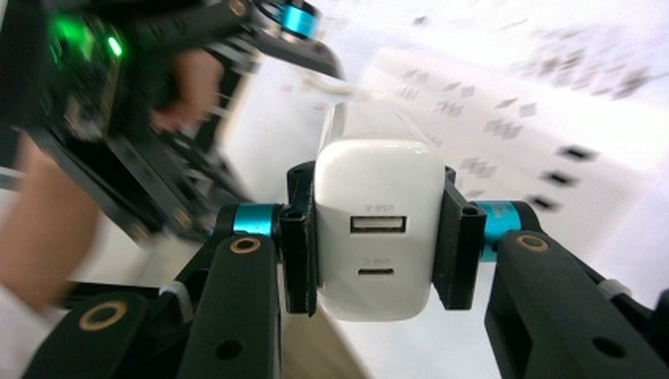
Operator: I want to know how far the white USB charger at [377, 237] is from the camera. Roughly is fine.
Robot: 0.09 m
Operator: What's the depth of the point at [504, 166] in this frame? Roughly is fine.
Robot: 0.19 m
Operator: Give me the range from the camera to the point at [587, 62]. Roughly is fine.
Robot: 0.20 m
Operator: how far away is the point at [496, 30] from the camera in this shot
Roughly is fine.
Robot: 0.25 m
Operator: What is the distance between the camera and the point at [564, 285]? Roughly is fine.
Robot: 0.06 m
